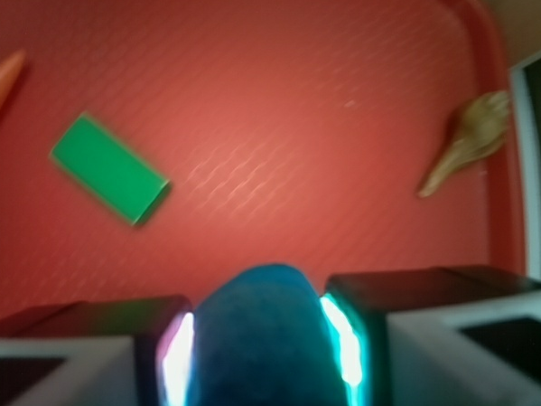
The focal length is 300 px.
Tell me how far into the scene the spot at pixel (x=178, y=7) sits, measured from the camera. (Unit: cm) 18.8 centimeters
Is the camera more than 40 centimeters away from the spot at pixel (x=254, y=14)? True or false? false
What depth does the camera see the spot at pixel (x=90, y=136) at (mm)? 163 millimeters
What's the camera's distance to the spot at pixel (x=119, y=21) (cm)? 18.2 centimeters
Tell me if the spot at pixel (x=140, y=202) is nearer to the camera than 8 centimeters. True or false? false
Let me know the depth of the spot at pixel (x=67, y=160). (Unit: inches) 6.4 inches
